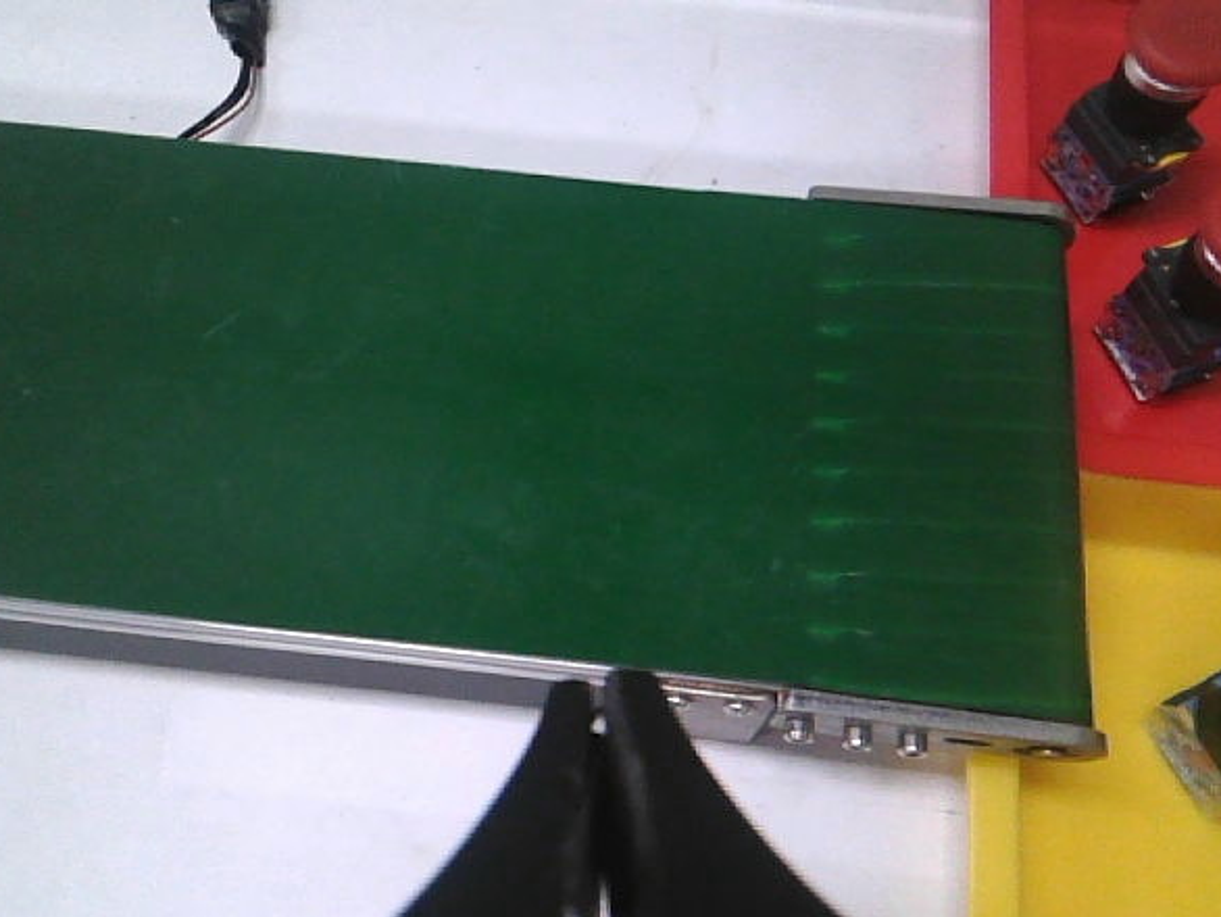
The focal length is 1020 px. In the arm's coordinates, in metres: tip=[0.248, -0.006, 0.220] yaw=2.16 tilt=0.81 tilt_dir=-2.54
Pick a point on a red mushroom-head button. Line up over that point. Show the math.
Red mushroom-head button: pixel (1192, 42)
Spot straight below the gripper: (635, 867)
Gap right in the picture ≈ 0.179 m
Gap up in the picture ≈ 0.234 m
Picture right, in the arm's axes = (cos(yaw), sin(yaw)) = (cos(2.16), sin(2.16)) = (-0.556, 0.831)
Picture up, in the arm's axes = (-sin(yaw), cos(yaw)) = (-0.831, -0.556)
Move = gap right × picture right + gap up × picture up = 0.179 × (-0.556, 0.831) + 0.234 × (-0.831, -0.556) = (-0.294, 0.019) m
Goal = tip + move = (0.248, -0.006) + (-0.294, 0.019) = (-0.046, 0.013) m
Distance to move = √((-0.294)² + 0.019²) = 0.295 m
Lined up before moving (within 0.02 m)? 0.295 ≥ 0.02, so no
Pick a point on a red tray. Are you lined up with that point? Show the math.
Red tray: pixel (1205, 436)
Spot straight below the gripper: (635, 867)
Gap right in the picture ≈ 0.196 m
Gap up in the picture ≈ 0.138 m
Picture right, in the arm's axes = (cos(yaw), sin(yaw)) = (cos(2.16), sin(2.16)) = (-0.556, 0.831)
Picture up, in the arm's axes = (-sin(yaw), cos(yaw)) = (-0.831, -0.556)
Move = gap right × picture right + gap up × picture up = 0.196 × (-0.556, 0.831) + 0.138 × (-0.831, -0.556) = (-0.224, 0.086) m
Goal = tip + move = (0.248, -0.006) + (-0.224, 0.086) = (0.024, 0.080) m
Distance to move = √((-0.224)² + 0.086²) = 0.240 m
Lined up (within 0.02 m)? 0.240 ≥ 0.02, so no
